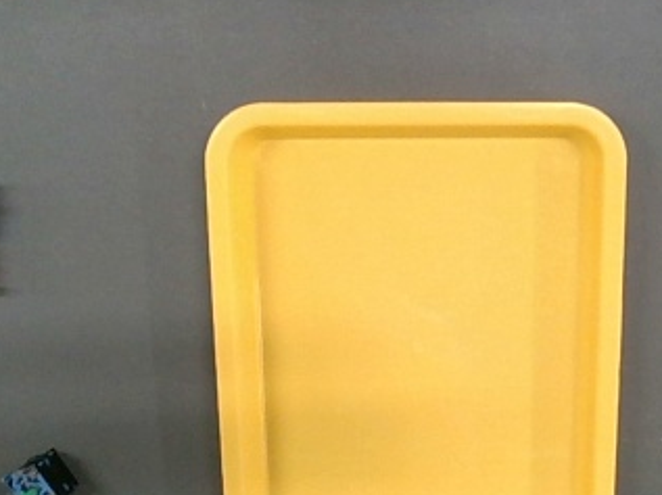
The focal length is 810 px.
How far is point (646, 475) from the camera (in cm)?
57.8
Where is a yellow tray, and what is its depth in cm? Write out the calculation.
Pixel: (414, 260)
Endpoints: (216, 346), (619, 346)
Size in pixels = 619 − 216 = 403 px
Real size ≈ 26.5 cm
Distance from the camera = focal length × real size / size in pixels = 810 × 26.5 / 403 = 53.3 cm
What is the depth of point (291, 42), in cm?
52.8
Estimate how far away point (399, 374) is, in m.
0.564
